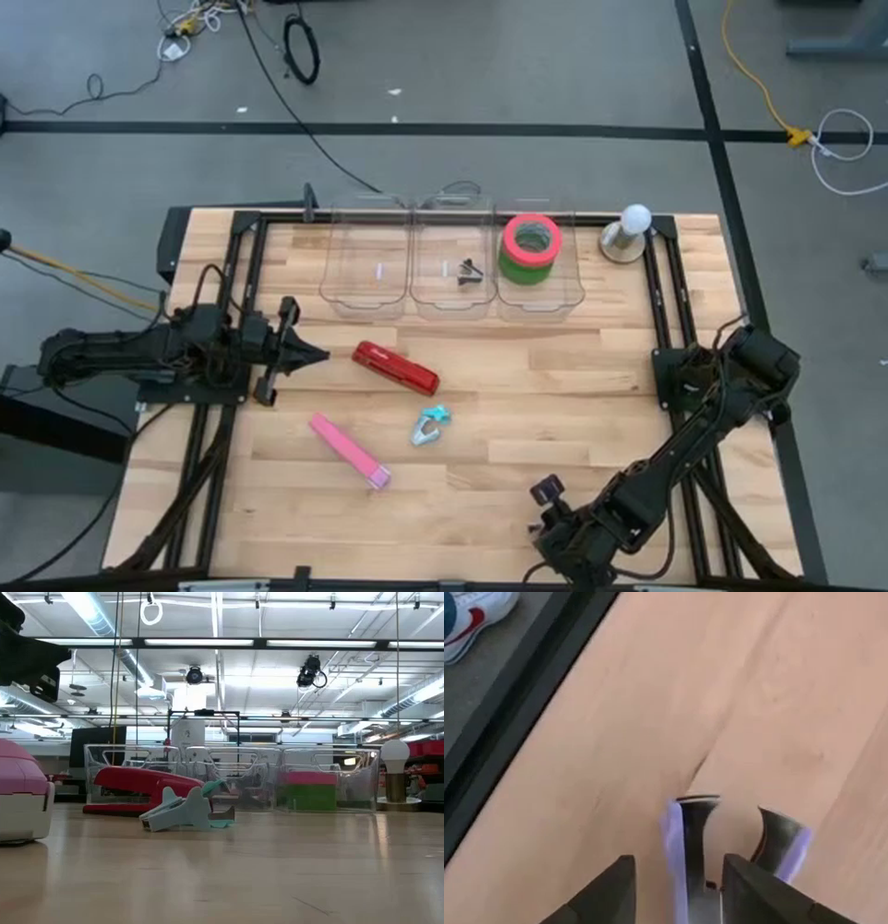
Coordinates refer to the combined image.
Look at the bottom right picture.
What is the fingertip distance to the purple-and-metal staple remover located at (703,884)? I need it in cm. Round it.

1

